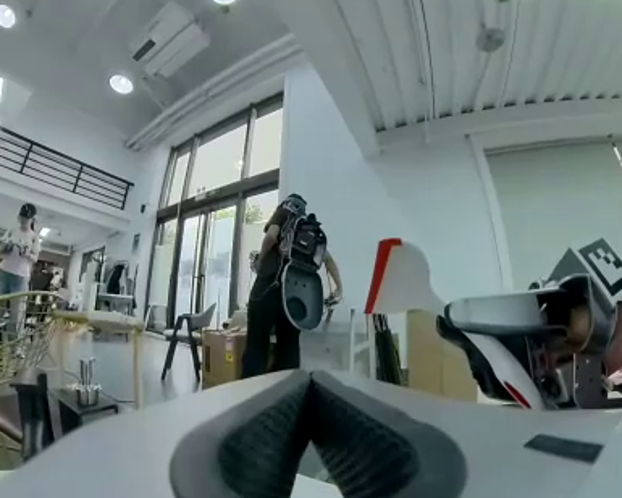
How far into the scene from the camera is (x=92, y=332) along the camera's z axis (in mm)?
3496

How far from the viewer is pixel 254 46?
3.60 metres

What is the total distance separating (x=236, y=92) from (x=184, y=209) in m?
2.45

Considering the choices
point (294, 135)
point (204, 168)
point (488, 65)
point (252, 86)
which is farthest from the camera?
point (204, 168)

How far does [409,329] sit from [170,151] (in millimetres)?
6324

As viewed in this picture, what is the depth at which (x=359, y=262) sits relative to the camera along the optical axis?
242.0 cm

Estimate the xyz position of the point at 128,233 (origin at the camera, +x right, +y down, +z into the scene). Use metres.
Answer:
(-4.221, -0.336, 4.827)

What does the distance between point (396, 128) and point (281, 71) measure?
2.56 m

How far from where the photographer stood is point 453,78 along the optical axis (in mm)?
1704

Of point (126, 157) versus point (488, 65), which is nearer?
point (488, 65)

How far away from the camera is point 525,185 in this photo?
1.93m

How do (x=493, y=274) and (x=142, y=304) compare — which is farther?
(x=142, y=304)

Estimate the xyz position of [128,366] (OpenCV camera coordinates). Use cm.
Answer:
(-198.5, 130.0, 214.0)

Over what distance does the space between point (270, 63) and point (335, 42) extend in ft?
9.92

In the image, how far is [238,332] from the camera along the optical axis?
7.232 feet

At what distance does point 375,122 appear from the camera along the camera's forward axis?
7.751 ft

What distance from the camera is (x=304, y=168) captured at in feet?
9.72

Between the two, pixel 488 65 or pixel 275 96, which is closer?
pixel 488 65

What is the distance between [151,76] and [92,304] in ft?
16.17

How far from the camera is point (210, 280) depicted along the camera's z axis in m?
3.71

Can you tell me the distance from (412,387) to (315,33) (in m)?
2.81

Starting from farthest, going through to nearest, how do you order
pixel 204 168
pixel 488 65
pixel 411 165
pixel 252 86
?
pixel 204 168, pixel 252 86, pixel 411 165, pixel 488 65

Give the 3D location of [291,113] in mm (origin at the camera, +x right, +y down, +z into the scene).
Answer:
(-281, -2003, 3309)
